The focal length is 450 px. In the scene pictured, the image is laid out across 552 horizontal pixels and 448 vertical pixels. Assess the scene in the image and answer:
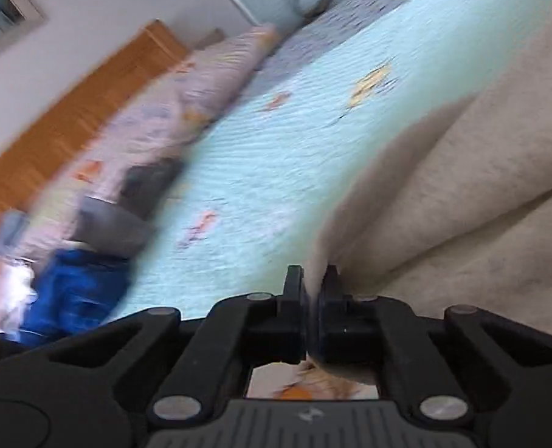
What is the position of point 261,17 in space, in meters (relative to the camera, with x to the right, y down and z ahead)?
(-0.109, -1.338, 2.745)

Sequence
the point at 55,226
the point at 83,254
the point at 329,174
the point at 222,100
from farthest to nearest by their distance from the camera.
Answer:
the point at 222,100 > the point at 55,226 > the point at 83,254 > the point at 329,174

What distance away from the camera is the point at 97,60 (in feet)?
6.68

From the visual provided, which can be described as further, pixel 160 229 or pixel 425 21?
pixel 160 229

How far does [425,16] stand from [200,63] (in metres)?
1.13

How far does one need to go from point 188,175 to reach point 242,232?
56.2cm

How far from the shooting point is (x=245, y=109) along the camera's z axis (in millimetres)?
1242

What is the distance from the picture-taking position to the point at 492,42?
45.0cm

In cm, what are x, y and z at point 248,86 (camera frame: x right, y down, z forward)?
(-10.1, -49.1, 158.1)

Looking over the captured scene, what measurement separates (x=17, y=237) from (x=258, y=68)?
1105mm

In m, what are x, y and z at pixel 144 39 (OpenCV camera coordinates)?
(-0.662, -0.892, 2.047)

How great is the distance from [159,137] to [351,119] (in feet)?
3.02

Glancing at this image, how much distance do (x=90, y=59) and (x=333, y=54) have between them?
1.54 metres

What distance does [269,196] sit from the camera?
0.62 m

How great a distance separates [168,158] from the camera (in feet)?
4.39

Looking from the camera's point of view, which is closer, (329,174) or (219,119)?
(329,174)

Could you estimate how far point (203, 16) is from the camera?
100.65 inches

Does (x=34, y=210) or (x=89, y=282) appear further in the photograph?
(x=34, y=210)

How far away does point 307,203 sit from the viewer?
51.4 centimetres

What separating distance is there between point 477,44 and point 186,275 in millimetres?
494

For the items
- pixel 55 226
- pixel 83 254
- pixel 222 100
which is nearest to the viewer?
pixel 83 254

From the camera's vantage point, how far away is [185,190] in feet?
3.38

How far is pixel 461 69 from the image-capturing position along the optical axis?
463 mm
